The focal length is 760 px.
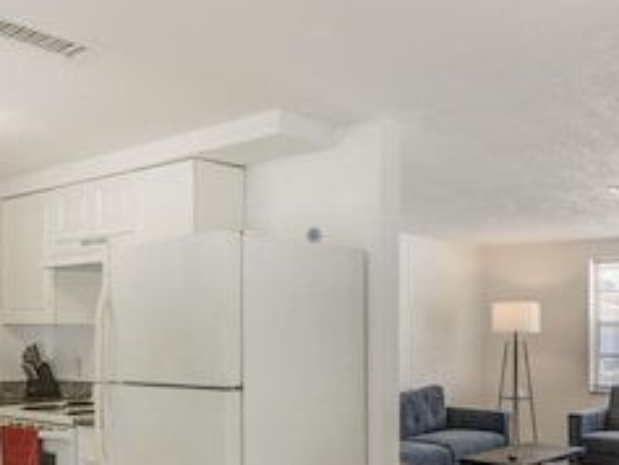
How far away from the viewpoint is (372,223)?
3381mm

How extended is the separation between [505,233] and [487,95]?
393 centimetres

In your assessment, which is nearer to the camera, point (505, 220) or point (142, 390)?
point (142, 390)

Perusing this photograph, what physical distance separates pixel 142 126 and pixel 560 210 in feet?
10.7

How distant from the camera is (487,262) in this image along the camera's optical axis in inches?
310

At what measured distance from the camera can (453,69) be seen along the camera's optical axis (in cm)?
283

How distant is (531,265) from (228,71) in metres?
5.32

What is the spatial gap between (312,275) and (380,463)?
900 mm

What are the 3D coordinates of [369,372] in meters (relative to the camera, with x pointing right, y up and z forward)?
(0.27, -0.62, 3.29)

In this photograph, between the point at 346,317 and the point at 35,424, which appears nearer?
the point at 346,317

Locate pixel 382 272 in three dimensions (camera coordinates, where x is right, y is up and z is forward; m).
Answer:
(0.33, -0.19, 3.34)

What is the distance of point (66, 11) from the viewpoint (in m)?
2.45

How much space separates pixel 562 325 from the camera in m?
7.21

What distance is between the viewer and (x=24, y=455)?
12.3 ft

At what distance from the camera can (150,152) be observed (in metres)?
3.98

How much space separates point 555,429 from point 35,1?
6317 mm

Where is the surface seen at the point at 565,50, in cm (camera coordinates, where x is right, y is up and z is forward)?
(87, 60, 265)

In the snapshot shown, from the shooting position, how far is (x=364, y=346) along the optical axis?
10.8ft

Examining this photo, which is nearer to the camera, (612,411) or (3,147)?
(3,147)

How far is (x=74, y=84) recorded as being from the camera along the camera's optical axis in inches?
122

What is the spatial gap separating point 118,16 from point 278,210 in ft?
4.84

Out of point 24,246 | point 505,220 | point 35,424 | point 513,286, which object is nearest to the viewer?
point 35,424

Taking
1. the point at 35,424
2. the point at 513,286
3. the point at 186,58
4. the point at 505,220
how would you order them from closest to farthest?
the point at 186,58 < the point at 35,424 < the point at 505,220 < the point at 513,286
